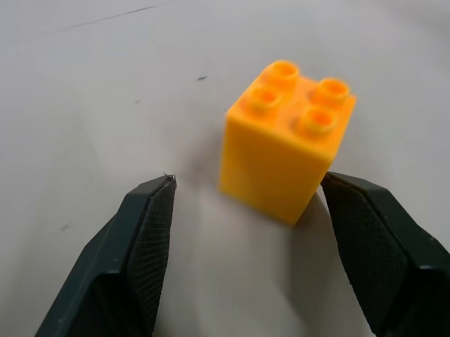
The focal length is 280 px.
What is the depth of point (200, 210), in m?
0.101
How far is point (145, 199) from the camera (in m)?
0.076
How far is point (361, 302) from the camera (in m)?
0.072
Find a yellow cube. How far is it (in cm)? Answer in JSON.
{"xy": [286, 123], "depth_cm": 7.9}
